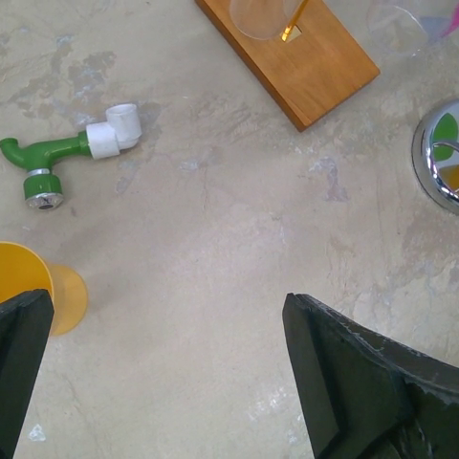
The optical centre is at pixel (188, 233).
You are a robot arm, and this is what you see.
How far and in which direction is the yellow cup from the gripper's fingertips? Give it as x, y, z in meters using camera axes x right, y up, z forward. Answer: -0.128, -0.003, 0.149
Give the 3D coordinates of the green fitting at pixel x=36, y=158 relative to the camera origin, in meters, with the axis convention x right, y up, z forward. Answer: -0.159, 0.078, 0.431
